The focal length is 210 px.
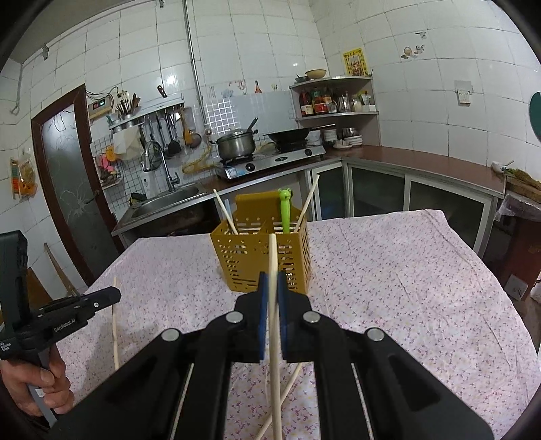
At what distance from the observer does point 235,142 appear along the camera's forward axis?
3.961 ft

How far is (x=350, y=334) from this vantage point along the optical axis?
7.1cm

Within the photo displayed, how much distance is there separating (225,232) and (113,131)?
140.6 cm

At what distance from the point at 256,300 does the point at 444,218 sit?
61.3cm

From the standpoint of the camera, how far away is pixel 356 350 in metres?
0.065

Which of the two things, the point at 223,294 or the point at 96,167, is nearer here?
the point at 223,294

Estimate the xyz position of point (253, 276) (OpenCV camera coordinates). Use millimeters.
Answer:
(-32, 94, 357)

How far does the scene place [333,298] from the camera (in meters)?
0.327

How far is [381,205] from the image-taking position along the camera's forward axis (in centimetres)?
125.0

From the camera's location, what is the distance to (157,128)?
4.025ft

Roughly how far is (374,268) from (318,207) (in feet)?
3.541

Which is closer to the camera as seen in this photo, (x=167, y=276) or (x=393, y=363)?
(x=393, y=363)

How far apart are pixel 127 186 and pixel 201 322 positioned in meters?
1.464

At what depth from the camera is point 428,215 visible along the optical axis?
1.540ft

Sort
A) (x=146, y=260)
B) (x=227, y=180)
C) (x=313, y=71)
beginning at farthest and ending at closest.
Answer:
(x=313, y=71) > (x=227, y=180) > (x=146, y=260)

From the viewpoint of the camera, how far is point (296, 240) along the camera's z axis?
0.979ft

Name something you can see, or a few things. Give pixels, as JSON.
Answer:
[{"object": "door", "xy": [74, 190]}]

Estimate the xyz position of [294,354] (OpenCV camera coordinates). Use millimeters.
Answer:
(9, 50, 67)
